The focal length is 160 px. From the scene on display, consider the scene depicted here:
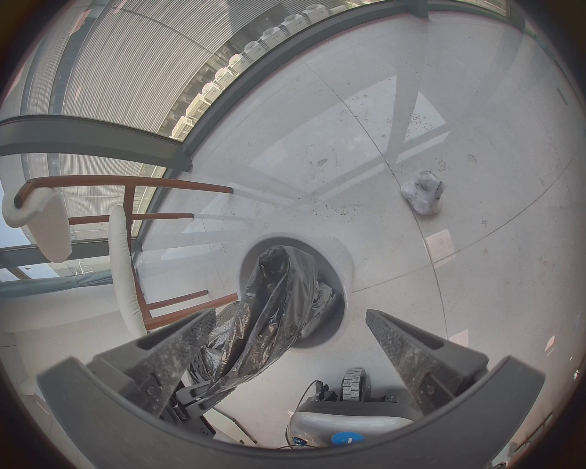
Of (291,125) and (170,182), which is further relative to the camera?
(291,125)

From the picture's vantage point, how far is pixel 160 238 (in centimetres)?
102.1

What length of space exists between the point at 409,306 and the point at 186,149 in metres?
1.22

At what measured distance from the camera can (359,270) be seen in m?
0.42

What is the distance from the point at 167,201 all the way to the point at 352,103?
49.09 inches

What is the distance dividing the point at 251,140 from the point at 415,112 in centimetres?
58.5

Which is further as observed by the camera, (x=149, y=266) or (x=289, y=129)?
(x=149, y=266)

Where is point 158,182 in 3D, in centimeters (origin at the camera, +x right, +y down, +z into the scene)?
(-38.2, -14.9, 35.0)

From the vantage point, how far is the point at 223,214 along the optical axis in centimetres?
65.8

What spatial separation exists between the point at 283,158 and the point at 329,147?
162 millimetres

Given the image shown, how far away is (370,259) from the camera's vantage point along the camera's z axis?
0.41 m

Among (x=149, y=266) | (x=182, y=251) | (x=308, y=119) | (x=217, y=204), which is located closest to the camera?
(x=308, y=119)

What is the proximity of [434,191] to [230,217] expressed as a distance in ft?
2.25

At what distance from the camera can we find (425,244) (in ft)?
1.12

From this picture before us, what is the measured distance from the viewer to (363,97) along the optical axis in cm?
37.2

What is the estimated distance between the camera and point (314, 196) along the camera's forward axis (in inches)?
18.65

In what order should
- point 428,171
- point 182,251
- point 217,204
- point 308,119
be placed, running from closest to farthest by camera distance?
point 428,171 < point 308,119 < point 217,204 < point 182,251

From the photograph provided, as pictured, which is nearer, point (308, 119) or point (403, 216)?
point (403, 216)

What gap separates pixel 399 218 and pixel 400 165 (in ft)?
0.48

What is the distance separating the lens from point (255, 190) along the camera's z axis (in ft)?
1.87

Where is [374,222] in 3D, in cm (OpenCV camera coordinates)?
(21.9, -3.6, 40.2)

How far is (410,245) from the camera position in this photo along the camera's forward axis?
35.9 cm

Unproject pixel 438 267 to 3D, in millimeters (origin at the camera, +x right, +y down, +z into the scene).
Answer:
(383, 83, 324)
